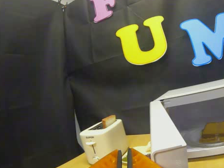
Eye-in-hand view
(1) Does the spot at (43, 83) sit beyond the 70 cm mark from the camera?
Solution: Yep.
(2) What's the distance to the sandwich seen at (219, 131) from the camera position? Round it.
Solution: That's 40 cm.
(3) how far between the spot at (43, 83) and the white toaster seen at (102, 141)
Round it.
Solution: Roughly 66 cm.
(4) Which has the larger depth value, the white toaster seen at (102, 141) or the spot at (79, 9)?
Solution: I'd go with the spot at (79, 9).
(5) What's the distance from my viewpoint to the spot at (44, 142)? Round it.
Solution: Looks like 88 cm.
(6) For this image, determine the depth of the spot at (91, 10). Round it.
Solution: About 111 cm from the camera.
